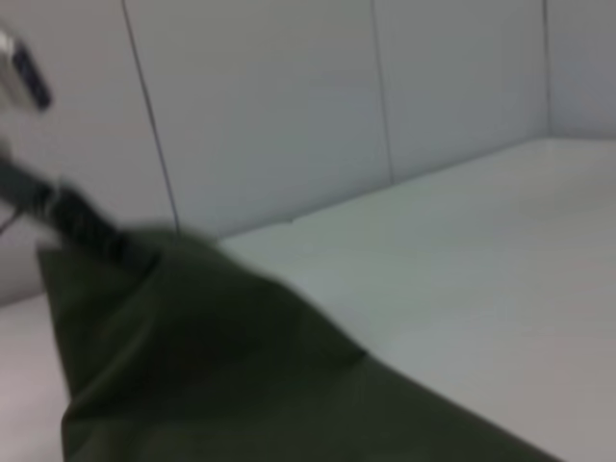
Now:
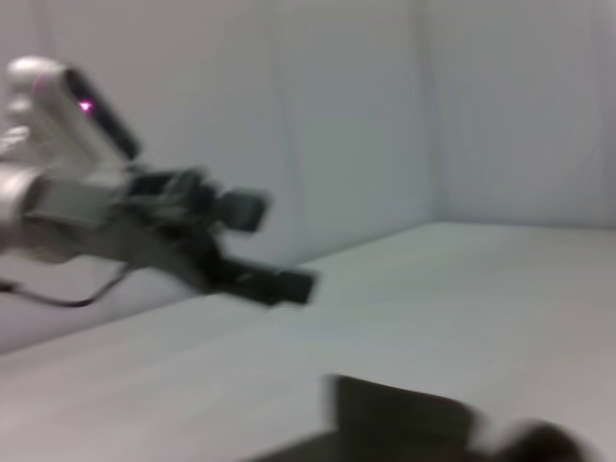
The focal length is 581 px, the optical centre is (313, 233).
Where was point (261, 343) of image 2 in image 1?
[351, 280]
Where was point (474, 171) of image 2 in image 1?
[600, 75]
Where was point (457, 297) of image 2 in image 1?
[585, 229]
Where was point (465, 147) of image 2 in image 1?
[591, 46]
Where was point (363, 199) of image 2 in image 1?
[465, 112]
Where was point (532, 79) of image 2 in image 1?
out of view
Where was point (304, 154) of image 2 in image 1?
[398, 61]
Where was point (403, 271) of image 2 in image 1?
[514, 196]
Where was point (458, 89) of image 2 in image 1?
out of view
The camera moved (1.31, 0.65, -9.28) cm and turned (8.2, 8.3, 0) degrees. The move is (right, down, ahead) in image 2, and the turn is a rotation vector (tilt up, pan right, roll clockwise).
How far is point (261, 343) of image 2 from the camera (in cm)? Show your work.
In image 1: (351, 280)
Lens distortion: small
Without the rotation = (351, 280) rotated by (-8.2, -8.3, 0) degrees = (266, 366)
Parallax in y = 366 − 343 = 23 px
Pixels from centre = 366 − 233 = 133 px
Depth = (focal length × move down − pixels from centre × move ahead) ÷ parallax = (581 × 0.65 − 133 × (-9.28)) ÷ 23 = (377.65 − (-1234.24)) ÷ 23 = 1611.89 ÷ 23 = 70.1 cm
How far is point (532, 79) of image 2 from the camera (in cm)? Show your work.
In image 1: out of view, so can't triangulate
Depth by eye ≈ 107.2 cm
